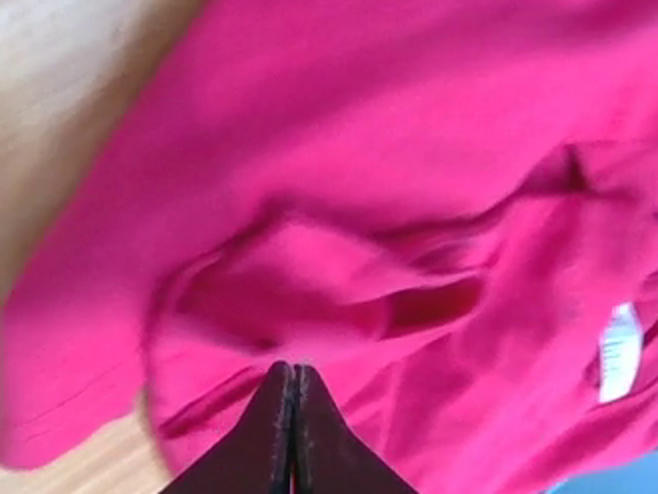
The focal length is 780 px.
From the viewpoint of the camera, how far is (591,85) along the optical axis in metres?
0.225

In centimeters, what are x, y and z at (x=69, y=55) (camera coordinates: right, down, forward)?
(-5.3, -3.9, 15.9)

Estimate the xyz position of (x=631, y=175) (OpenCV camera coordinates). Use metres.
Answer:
(0.106, -0.025, 0.280)

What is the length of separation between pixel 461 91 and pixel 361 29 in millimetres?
32

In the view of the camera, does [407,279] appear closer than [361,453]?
No

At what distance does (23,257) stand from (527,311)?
0.559 ft

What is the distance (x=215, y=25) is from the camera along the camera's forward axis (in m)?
0.169

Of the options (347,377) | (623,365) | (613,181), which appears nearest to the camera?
(347,377)

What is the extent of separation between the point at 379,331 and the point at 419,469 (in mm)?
78

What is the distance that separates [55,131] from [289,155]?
5.2 centimetres

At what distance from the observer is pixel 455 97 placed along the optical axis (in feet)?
0.645

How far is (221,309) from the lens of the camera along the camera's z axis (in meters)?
0.191

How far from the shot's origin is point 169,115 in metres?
0.171

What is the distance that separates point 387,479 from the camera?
92mm

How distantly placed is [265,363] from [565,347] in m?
0.130

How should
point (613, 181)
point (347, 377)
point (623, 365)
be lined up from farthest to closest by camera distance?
point (623, 365) > point (613, 181) > point (347, 377)

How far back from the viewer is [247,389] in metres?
0.220

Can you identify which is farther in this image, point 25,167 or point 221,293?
point 221,293

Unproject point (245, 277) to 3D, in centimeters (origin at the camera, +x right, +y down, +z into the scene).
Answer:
(-2.1, 0.7, 19.0)

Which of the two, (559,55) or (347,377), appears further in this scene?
(347,377)

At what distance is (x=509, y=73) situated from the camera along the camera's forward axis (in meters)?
0.204

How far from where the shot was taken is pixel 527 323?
0.895 ft
